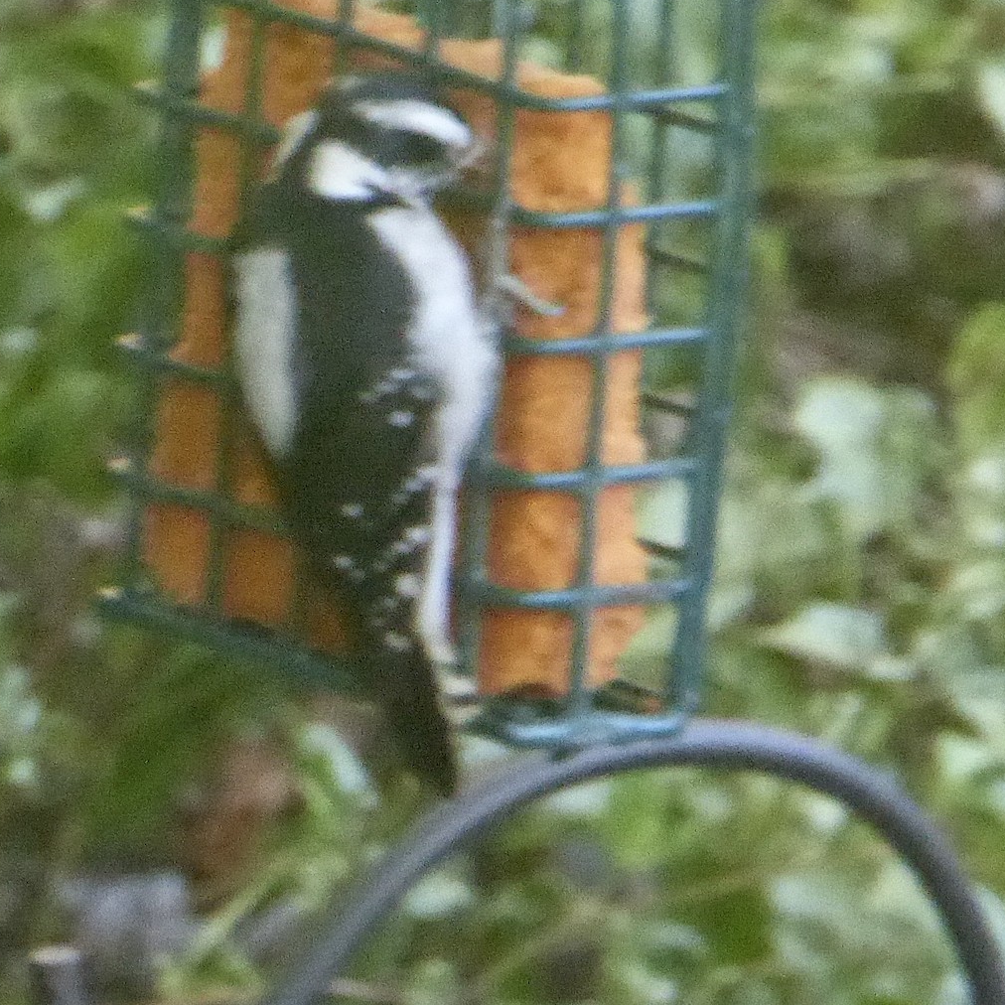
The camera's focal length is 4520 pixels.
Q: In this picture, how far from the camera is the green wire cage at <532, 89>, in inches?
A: Around 31.2 in.
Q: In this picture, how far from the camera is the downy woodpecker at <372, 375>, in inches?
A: Around 31.5 in.
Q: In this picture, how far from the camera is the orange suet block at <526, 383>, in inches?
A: Around 32.3 in.
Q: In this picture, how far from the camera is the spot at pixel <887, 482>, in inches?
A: Around 40.5 in.
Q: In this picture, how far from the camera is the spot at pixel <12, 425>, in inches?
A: Around 37.1 in.
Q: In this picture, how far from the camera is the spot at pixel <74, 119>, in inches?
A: Around 41.3 in.
